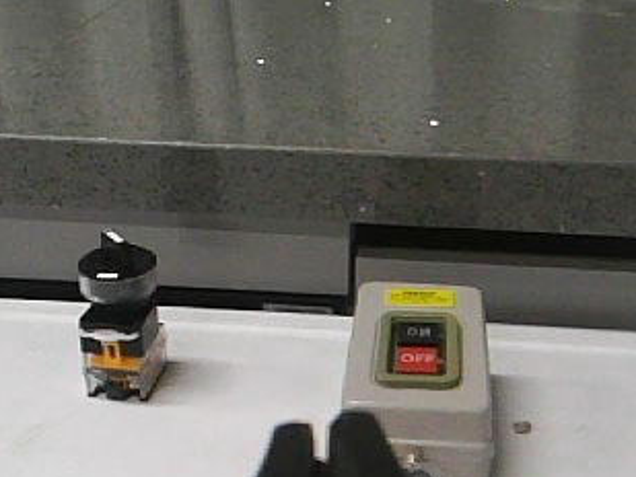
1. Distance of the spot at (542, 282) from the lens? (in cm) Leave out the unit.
52.6
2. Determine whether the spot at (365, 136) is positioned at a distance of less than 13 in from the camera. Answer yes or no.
No.
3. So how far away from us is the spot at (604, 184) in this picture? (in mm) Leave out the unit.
487
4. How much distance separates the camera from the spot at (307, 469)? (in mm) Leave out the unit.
99
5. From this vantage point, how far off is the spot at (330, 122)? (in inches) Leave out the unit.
21.3
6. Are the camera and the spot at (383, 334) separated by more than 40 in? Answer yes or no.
No.
